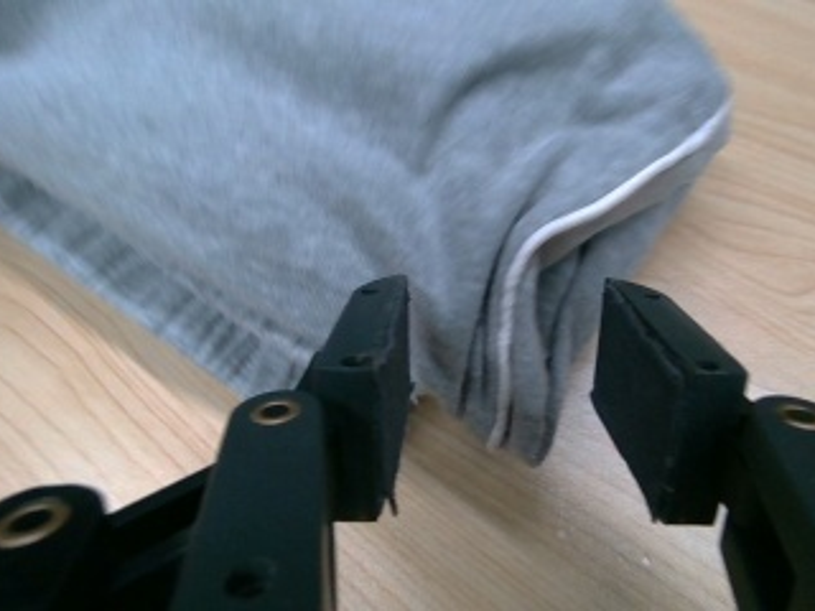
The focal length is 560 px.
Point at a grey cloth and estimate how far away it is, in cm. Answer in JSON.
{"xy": [255, 154], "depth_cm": 15.5}
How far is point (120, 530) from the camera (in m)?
0.062
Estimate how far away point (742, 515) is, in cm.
7.1
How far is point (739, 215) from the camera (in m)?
0.175
